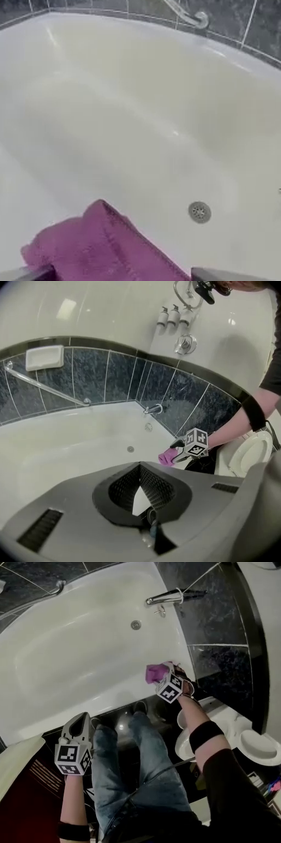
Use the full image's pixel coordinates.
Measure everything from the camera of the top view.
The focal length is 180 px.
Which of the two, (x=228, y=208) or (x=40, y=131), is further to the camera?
(x=40, y=131)

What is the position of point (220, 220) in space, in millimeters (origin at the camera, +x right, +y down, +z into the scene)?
(242, 228, 482)

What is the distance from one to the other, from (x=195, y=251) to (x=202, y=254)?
0.068 ft

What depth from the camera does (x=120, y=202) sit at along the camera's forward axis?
527 mm

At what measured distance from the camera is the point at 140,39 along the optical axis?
26.70 inches

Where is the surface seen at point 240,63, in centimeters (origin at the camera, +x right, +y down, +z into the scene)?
(28.5, -22.9, 48.6)

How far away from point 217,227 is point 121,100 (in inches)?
25.10

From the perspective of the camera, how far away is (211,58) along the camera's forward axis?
20.89 inches

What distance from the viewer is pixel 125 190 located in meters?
0.555

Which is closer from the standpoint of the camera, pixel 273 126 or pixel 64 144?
pixel 273 126

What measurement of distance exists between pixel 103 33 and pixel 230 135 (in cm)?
68.0

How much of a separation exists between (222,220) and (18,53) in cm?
124.0

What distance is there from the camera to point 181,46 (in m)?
0.583

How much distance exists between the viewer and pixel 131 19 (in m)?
0.702

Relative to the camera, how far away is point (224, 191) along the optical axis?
547 mm

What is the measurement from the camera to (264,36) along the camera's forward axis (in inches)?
17.11

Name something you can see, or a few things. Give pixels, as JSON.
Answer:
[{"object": "cloth", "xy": [121, 275]}]

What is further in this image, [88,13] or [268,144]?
[88,13]
